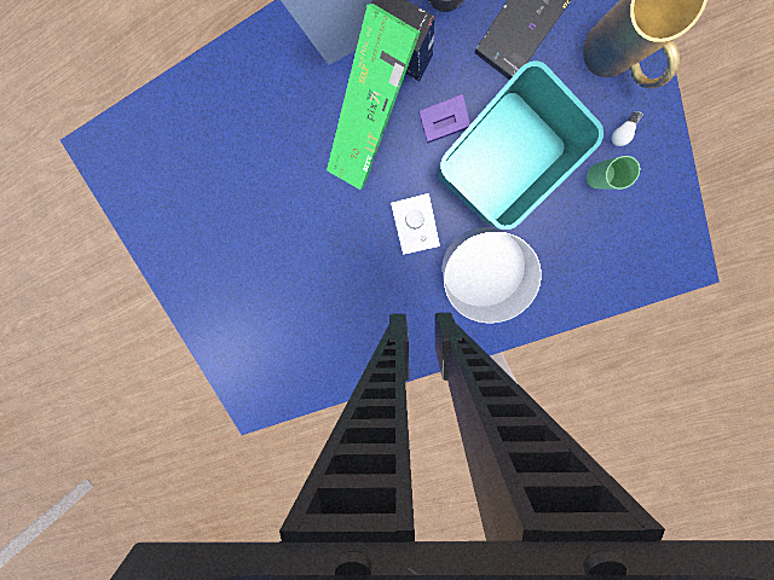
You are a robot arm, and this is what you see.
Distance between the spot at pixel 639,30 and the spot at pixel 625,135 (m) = 0.123
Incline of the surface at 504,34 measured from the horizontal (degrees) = 0
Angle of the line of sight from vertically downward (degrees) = 17
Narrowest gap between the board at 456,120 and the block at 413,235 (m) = 0.069
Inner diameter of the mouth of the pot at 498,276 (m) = 0.124
